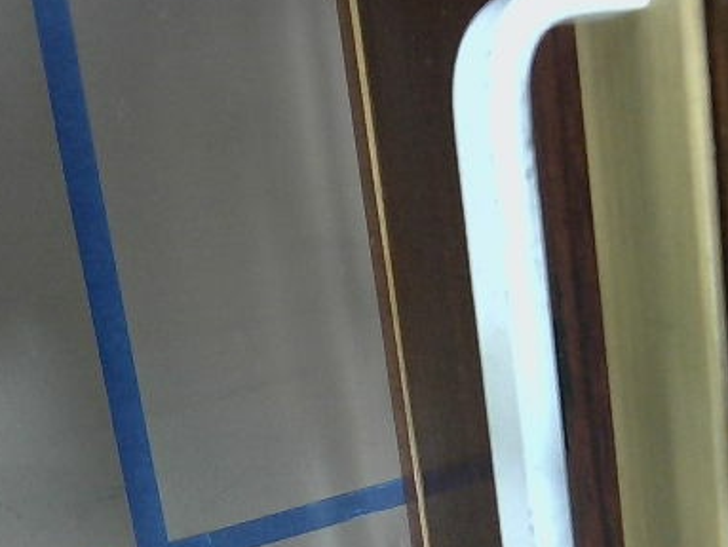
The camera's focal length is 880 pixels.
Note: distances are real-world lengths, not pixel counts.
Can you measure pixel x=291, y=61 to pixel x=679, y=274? 0.172 m
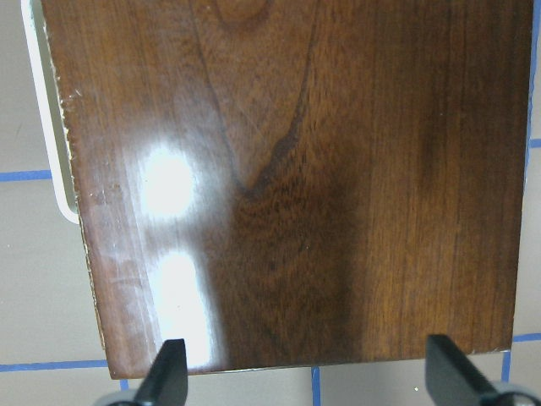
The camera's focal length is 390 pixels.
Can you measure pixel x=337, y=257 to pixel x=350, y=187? 0.044 m
